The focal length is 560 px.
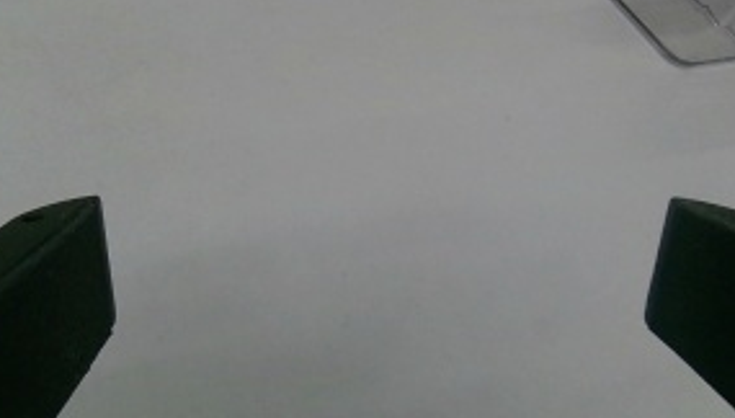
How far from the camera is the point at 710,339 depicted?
0.283ft

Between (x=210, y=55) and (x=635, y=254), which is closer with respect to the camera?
(x=635, y=254)

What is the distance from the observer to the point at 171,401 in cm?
13.6

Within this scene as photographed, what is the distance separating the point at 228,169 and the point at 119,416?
3.15 inches

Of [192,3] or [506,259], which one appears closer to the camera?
[506,259]

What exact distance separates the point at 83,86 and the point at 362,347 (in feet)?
0.429

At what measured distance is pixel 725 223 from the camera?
0.083 metres

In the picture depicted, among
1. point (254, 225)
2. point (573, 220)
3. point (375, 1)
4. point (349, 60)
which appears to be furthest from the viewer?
point (375, 1)

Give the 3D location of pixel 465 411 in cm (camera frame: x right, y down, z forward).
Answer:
(2.5, 5.3, 14.7)

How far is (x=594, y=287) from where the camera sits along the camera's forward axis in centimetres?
17.5

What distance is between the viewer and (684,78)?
0.801 ft

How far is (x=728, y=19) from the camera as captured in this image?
25.6 cm

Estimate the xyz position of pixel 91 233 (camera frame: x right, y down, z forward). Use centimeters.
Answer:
(-4.2, 0.4, 8.3)

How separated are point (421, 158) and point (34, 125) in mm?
128

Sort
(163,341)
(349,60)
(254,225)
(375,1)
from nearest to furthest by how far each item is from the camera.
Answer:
(163,341) → (254,225) → (349,60) → (375,1)

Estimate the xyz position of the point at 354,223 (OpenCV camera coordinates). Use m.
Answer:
(-0.004, 0.004, 0.175)

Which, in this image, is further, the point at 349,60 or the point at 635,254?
the point at 349,60

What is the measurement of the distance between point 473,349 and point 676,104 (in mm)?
148

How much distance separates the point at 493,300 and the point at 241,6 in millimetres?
153

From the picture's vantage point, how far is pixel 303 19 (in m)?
0.228

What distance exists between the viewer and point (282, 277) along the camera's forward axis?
0.160 m

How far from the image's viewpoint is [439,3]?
24.8 centimetres

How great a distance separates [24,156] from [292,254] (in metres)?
0.090
